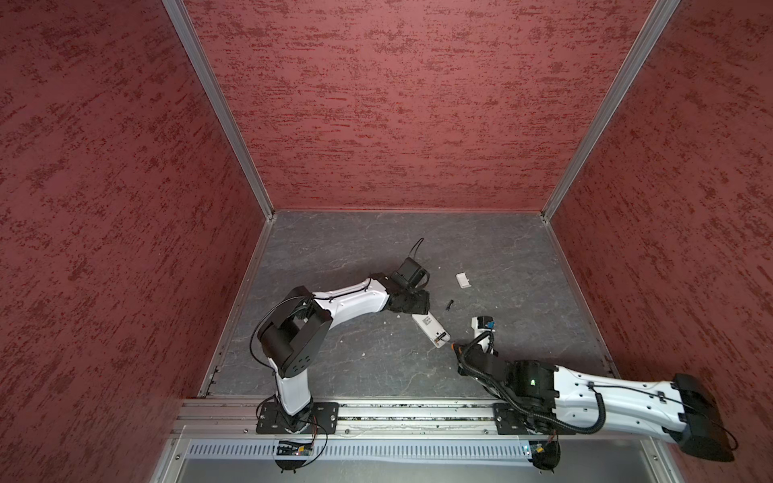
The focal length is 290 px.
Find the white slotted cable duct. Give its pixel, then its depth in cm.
(516, 448), 71.9 cm
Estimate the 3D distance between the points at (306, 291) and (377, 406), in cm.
46.1
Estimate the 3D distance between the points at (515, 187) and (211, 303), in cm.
115.8
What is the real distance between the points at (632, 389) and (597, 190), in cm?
70.3
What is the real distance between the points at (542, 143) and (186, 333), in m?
1.25
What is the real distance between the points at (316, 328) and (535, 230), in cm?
101.6
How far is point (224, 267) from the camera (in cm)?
95.1
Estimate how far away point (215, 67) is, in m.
0.84
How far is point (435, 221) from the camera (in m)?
1.22
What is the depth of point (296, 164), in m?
1.10
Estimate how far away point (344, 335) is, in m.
0.90
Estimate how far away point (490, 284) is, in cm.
101.7
